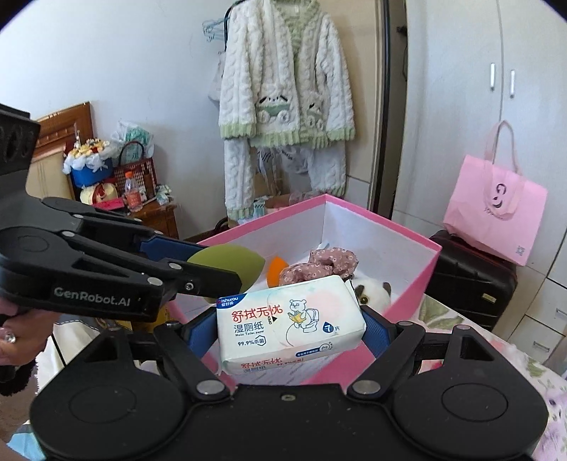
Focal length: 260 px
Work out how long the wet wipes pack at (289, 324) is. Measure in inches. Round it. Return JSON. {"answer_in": 3}
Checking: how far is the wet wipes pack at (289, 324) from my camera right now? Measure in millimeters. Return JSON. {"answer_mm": 123}
